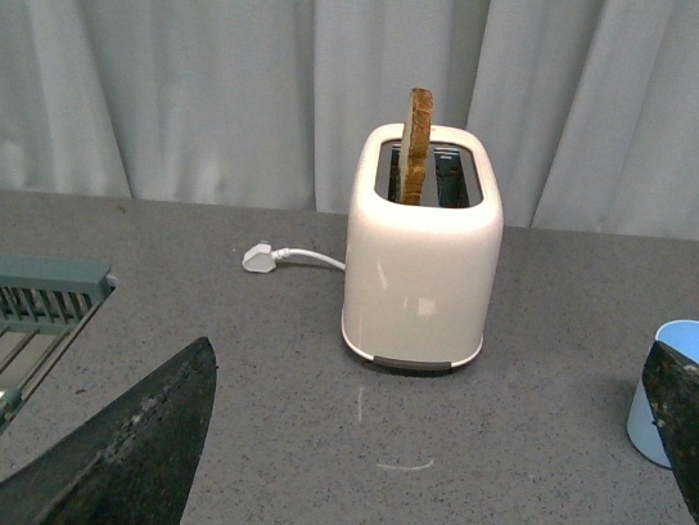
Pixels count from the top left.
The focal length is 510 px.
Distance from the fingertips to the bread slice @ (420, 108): 33.0 cm.
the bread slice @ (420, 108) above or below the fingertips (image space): Above.
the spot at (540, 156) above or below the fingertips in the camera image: Above.
